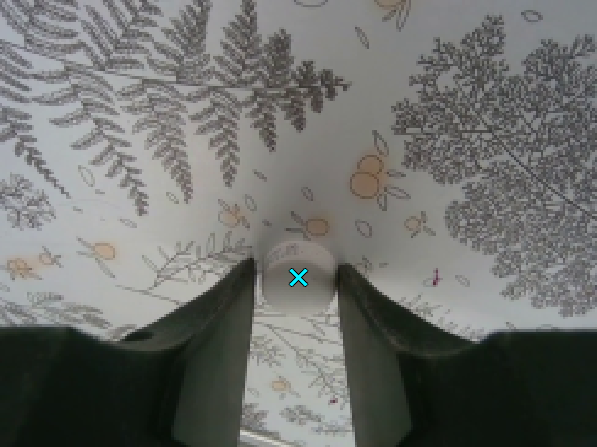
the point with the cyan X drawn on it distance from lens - 13.7 cm.
